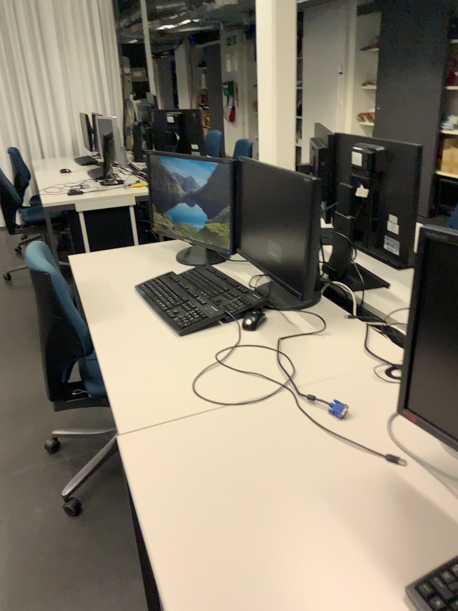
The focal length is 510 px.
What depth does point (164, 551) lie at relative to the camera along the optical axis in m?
0.83

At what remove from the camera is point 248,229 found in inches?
72.2

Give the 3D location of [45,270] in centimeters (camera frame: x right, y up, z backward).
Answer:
(-64, 10, -176)

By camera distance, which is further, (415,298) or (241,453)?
(241,453)

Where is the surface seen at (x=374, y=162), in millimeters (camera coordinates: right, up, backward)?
(496, 462, -1712)

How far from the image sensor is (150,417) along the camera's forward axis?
1.17 metres

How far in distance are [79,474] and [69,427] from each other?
0.31 meters

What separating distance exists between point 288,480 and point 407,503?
22 centimetres

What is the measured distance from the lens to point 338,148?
73.1 inches

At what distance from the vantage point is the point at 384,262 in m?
1.93

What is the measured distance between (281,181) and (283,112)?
80.5 inches

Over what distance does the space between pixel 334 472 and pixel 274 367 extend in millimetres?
401

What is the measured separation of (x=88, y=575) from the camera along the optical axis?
163 cm

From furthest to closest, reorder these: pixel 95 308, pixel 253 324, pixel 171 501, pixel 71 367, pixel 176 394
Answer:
pixel 71 367, pixel 95 308, pixel 253 324, pixel 176 394, pixel 171 501

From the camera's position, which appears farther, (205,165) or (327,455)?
(205,165)

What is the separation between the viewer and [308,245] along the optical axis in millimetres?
1428

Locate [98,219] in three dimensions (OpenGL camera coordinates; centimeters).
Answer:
(-96, 58, -371)

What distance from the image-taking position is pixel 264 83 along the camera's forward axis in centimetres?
340

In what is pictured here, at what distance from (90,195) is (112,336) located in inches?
89.9

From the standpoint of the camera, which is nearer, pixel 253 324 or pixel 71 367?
pixel 253 324

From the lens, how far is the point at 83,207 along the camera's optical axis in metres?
3.51

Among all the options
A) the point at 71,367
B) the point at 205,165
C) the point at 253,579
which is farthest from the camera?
the point at 205,165

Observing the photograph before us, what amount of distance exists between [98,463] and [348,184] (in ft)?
4.76
